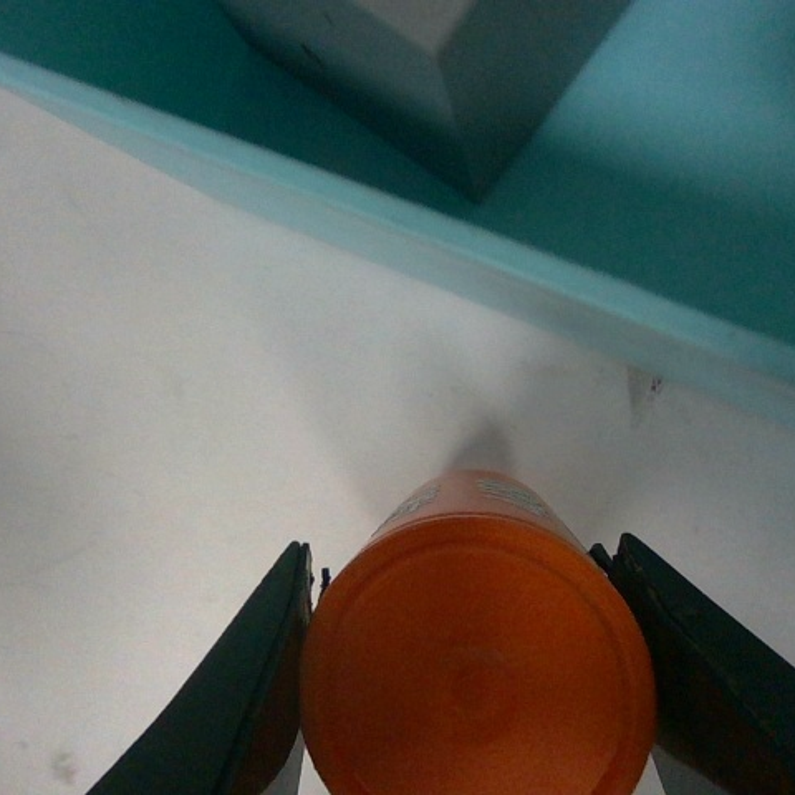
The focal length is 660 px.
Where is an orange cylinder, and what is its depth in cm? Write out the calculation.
Pixel: (474, 663)
Endpoints: (308, 632), (640, 632)
Size in the image = 640 − 308 = 332 px
Physical size ≈ 4.0 cm
Depth = focal length × physical size ÷ size in the image = 660 × 4.0 ÷ 332 = 8.0 cm
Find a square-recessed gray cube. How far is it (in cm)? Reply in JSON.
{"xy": [456, 78], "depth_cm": 11.8}
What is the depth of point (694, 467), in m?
0.174
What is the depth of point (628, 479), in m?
0.177
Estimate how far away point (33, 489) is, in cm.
21.4
